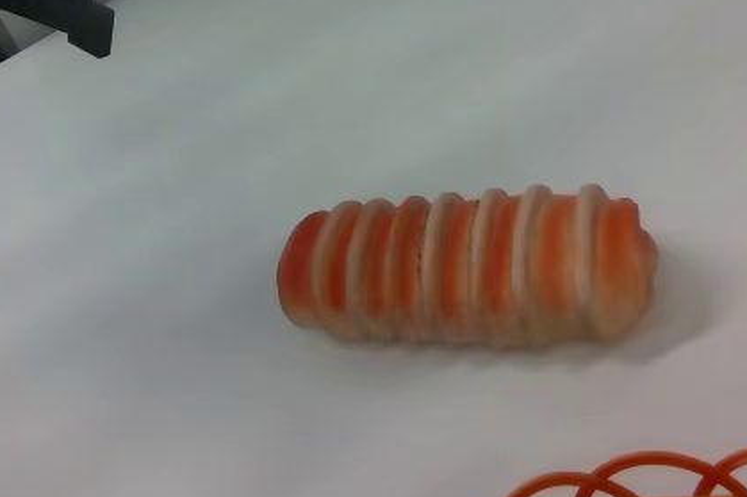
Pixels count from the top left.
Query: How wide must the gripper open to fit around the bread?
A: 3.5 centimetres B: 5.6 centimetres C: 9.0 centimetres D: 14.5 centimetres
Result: B: 5.6 centimetres
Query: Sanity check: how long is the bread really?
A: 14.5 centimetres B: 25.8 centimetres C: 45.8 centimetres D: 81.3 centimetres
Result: A: 14.5 centimetres
